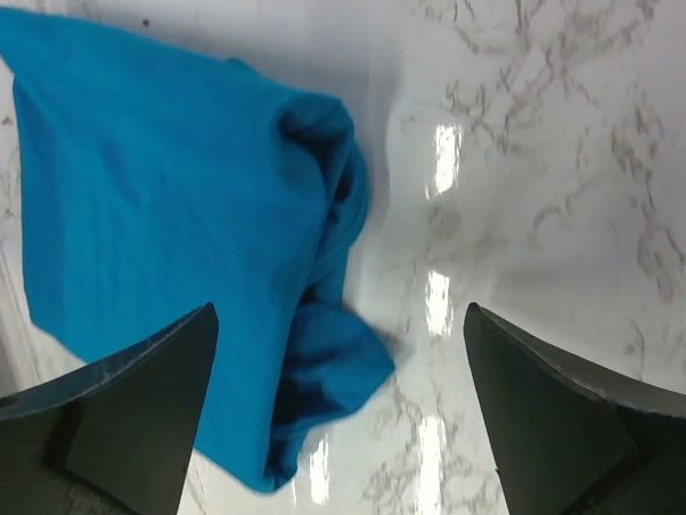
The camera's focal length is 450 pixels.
Input: Between the spot at (614, 381) and the spot at (468, 337), which is further from where the shot was taken? Reply in plain English.
Output: the spot at (468, 337)
Input: Which of the spot at (181, 55) and the spot at (571, 381) is at the greater distance from the camera? Reply in plain English.
Output: Farther: the spot at (181, 55)
Input: Which of the spot at (635, 411) and the spot at (3, 178) is at the front, depth-wise? Reply in plain English.
Output: The spot at (635, 411) sits closer.
Input: Determine the distance from the spot at (468, 337) to the spot at (571, 381). Measure in millimetres. A rough figure will do. Reply in plain English.
Output: I get 62 millimetres.
Input: Estimate the distance from the camera to the spot at (462, 474). Measure in millimetres. A rough figure will do. Reply in plain English.
Output: It's about 188 millimetres away.
Input: Between the spot at (181, 55) and the spot at (462, 474), how far is it? Measure in millimetres. A rough figure will do. Reply in plain English.
Output: My estimate is 203 millimetres.
